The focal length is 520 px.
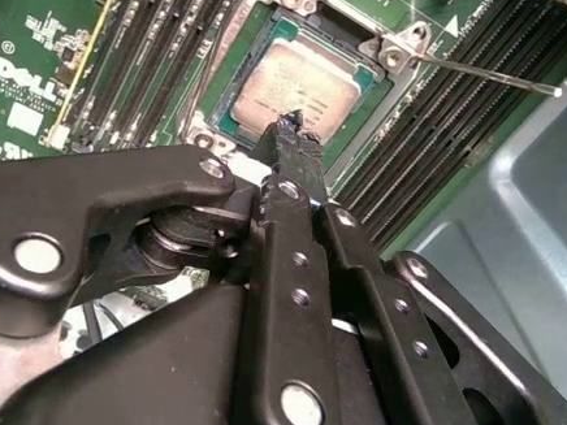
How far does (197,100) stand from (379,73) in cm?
7.5

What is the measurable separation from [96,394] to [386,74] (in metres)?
0.180

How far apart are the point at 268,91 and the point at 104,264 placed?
0.124m

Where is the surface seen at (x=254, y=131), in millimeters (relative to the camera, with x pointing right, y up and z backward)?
(-12, 34, -215)

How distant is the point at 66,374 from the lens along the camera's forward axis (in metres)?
0.060

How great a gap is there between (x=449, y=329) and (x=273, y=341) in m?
0.052

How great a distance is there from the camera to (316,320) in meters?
0.083

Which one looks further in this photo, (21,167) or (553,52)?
(553,52)

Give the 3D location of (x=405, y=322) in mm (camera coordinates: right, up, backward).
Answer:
(21, -19, -92)

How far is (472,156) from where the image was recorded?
0.233 m

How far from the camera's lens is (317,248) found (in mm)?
104

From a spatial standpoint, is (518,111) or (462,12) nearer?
(462,12)

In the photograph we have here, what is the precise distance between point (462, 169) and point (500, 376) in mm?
148

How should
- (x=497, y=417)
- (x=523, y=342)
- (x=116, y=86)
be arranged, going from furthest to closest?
(x=116, y=86) → (x=523, y=342) → (x=497, y=417)

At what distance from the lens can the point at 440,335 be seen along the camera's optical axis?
0.112 m

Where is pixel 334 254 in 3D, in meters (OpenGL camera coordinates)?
(0.011, -0.009, -0.111)

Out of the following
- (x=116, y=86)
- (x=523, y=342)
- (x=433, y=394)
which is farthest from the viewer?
(x=116, y=86)

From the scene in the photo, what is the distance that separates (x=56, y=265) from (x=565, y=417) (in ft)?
0.296

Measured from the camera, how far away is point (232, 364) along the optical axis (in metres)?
0.074

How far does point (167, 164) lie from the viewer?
103mm

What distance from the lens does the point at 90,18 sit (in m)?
0.191

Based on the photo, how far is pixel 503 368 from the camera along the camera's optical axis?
4.06 inches

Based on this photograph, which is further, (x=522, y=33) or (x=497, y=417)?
(x=522, y=33)
